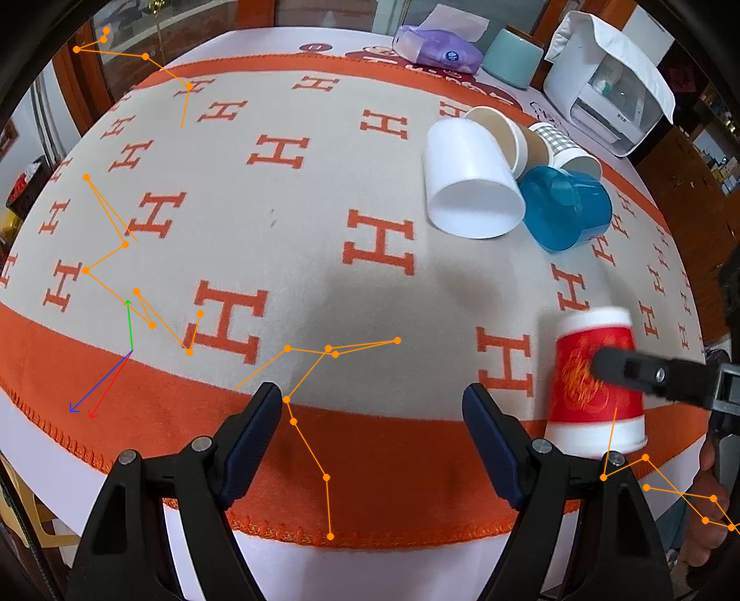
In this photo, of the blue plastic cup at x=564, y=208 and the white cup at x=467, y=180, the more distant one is the blue plastic cup.
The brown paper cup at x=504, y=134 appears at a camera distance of 17.1 cm.
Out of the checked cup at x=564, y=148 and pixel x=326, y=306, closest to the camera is pixel x=326, y=306.
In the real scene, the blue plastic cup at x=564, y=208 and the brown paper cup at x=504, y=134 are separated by 7.5 cm, point to point.
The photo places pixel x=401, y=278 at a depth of 17.2 cm.
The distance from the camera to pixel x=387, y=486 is 12.9 cm.
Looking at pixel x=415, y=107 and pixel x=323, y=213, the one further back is pixel x=415, y=107.
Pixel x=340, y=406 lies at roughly 14.0 cm from the camera.
